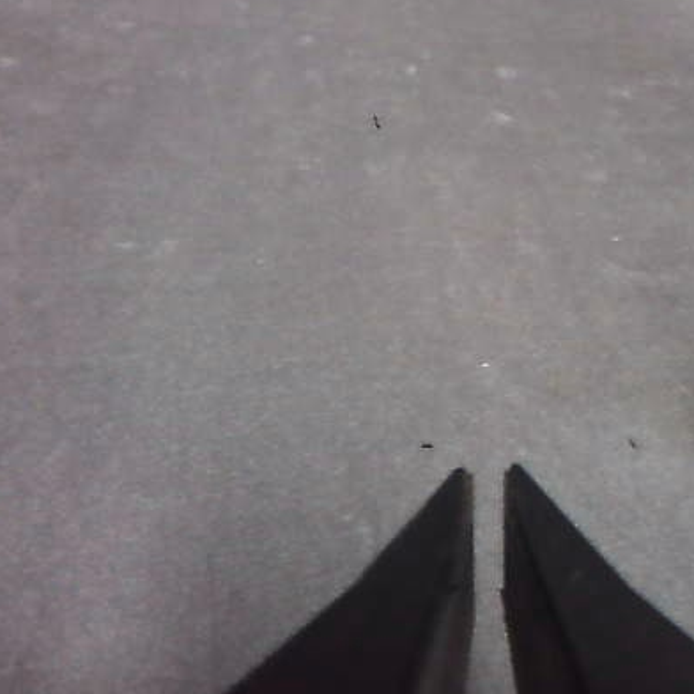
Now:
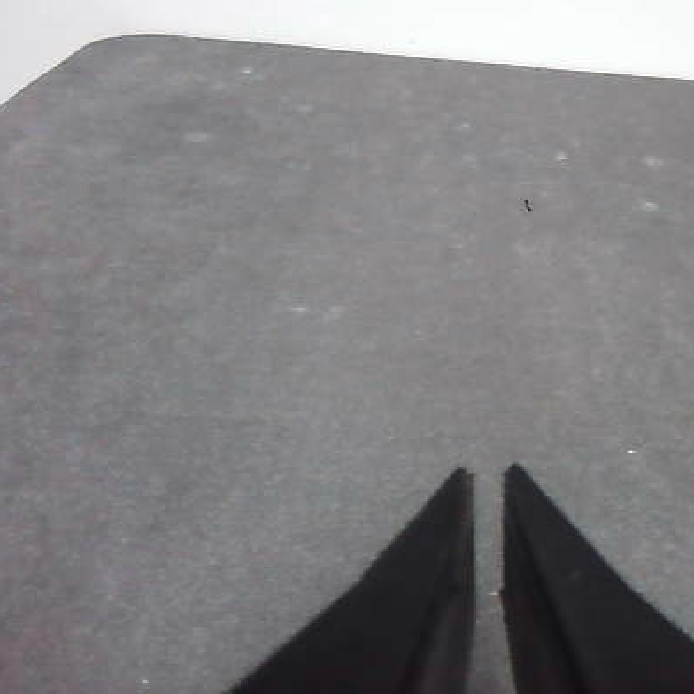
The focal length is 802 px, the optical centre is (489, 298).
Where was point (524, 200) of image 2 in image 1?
[373, 117]
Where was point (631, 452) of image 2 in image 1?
[485, 365]
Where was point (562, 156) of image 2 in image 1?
[411, 69]
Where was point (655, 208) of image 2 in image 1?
[508, 119]
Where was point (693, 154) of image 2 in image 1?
[545, 63]
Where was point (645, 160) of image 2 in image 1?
[497, 70]
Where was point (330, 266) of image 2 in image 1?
[161, 197]
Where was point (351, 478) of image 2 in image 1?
[192, 419]
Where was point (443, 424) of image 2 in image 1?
[291, 354]
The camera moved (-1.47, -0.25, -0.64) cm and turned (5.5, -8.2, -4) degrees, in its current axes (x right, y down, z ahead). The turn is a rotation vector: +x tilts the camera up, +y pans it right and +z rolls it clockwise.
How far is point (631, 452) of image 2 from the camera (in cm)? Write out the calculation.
In image 1: (485, 365)
Lens distortion: small
Without the rotation = (485, 365) rotated by (-5.5, 8.2, 4) degrees = (594, 448)
Shift in x = 594 - 631 = -37 px
Pixels from centre = 594 - 489 = 105 px
Depth = (focal length * move right - pixels from centre * move ahead) / shift = (802 * (-1.47) - 105 * (-0.64)) / (-37) = (-1178.94 - (-67.2)) / (-37) = -1111.74 / (-37) = 30.0 cm
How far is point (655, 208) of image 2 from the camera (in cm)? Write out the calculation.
In image 1: (508, 119)
Lens distortion: small
Without the rotation = (508, 119) rotated by (-5.5, 8.2, 4) degrees = (633, 202)
Shift in x = 633 - 655 = -22 px
Pixels from centre = 633 - 489 = 144 px
Depth = (focal length * move right - pixels from centre * move ahead) / shift = (802 * (-1.47) - 144 * (-0.64)) / (-22) = (-1178.94 - (-92.16)) / (-22) = -1086.78 / (-22) = 49.4 cm
